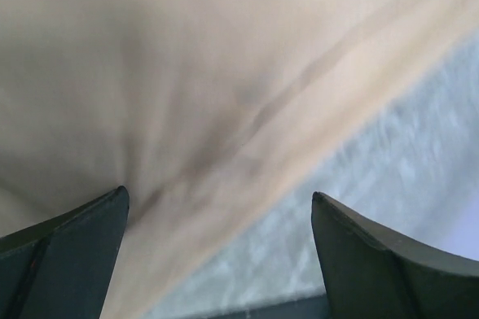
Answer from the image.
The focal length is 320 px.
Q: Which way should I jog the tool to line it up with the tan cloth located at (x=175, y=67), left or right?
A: left
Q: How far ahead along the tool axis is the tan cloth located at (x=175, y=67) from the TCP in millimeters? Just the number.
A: 39
